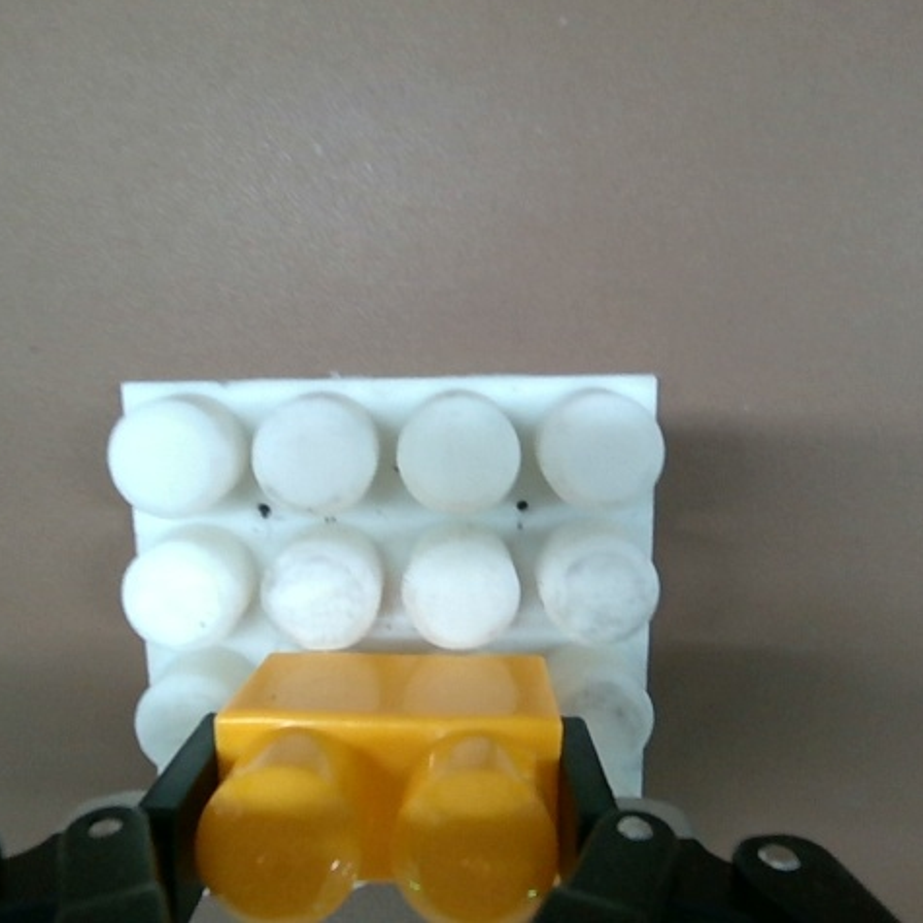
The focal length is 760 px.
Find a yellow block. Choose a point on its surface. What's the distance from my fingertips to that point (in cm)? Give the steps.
Where the fingertips would meet: at (394, 749), depth ≈ 16.4 cm
Yellow block: at (403, 768), depth ≈ 13.8 cm
Ahead = object depth − fingertip depth = 13.8 − 16.4 = -2.6 cm
Right of the fingertips ≈ 0.3 cm
Down from the fingertips ≈ -0.7 cm
Distance = √(ahead² + right² + down²) = √((-2.6)² + 0.3² + (-0.7)²) = 2.7 cm
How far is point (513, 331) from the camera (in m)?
0.179
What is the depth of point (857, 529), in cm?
19.0
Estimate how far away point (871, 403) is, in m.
0.184
